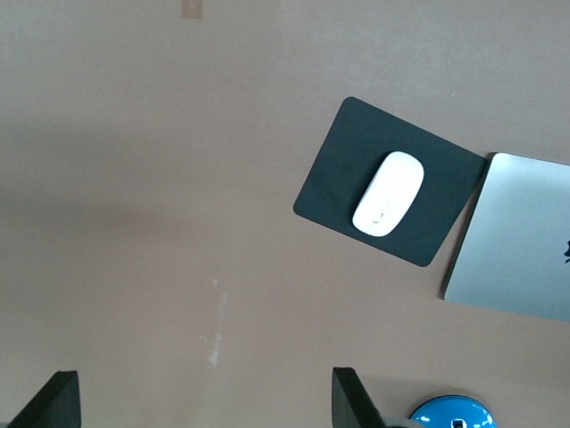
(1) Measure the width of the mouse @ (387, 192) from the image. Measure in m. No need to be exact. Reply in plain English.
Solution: I'd put it at 0.06 m.
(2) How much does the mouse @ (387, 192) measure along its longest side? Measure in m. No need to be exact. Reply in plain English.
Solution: It measures roughly 0.11 m.
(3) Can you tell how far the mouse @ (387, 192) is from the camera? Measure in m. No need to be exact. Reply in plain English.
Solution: That's 0.53 m.
